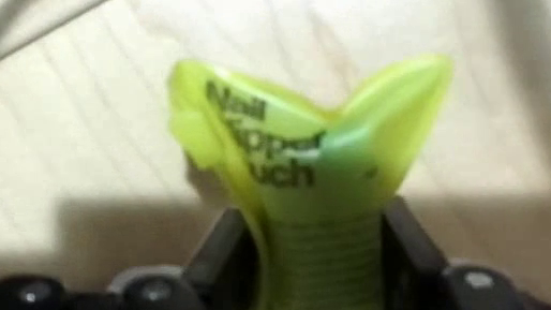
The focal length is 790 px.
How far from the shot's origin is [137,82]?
222mm

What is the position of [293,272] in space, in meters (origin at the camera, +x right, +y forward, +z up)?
(0.003, 0.155, -0.023)

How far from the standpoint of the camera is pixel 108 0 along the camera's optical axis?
0.218m

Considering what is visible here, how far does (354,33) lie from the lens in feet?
0.719

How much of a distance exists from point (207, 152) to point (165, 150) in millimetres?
70

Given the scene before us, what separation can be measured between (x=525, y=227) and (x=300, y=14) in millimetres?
85

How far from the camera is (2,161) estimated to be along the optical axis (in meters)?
0.226

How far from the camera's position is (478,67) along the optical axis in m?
0.220

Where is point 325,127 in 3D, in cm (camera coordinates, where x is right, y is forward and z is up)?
(0.9, 15.0, 0.5)

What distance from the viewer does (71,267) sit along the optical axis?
9.11 inches

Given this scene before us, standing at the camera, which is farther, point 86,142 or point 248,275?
point 86,142

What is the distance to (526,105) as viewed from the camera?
0.221m

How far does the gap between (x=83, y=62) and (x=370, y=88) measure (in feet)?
0.323

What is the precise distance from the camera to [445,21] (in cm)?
21.8

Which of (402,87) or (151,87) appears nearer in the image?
(402,87)

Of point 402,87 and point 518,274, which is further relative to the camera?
point 518,274
